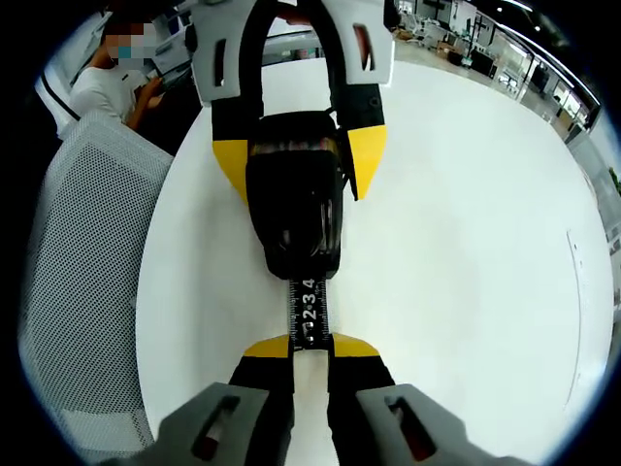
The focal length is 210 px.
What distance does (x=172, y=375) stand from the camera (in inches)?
4.56

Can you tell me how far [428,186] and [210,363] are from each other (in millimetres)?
235

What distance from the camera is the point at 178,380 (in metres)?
0.114

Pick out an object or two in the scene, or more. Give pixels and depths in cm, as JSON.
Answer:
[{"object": "short numbered blade", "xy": [309, 303], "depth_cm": 12.2}]

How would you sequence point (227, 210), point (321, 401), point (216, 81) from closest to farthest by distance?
point (216, 81) → point (321, 401) → point (227, 210)

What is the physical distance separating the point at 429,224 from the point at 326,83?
0.861ft

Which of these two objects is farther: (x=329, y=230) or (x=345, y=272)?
(x=345, y=272)

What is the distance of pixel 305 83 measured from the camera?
25.4 centimetres

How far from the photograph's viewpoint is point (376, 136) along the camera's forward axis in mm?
93

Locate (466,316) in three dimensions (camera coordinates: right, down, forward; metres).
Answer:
(0.117, 0.058, 0.117)

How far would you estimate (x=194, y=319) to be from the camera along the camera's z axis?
0.442 feet

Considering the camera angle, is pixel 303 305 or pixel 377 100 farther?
pixel 303 305

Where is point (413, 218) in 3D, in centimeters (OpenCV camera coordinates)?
(8.1, -1.7, 15.1)

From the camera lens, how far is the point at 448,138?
18.7 cm

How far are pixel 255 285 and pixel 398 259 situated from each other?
4.14 inches

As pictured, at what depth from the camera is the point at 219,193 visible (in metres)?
0.178

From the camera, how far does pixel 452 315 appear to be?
120mm

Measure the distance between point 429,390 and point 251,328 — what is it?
0.138 meters
